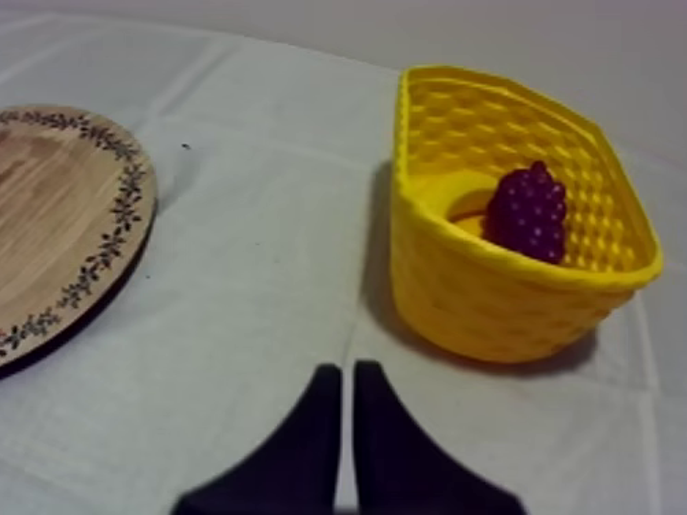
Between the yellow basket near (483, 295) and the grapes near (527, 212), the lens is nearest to the yellow basket.
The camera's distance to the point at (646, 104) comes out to 0.572 metres.
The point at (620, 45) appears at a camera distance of 0.537 metres.
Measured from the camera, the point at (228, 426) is 0.272 metres away.
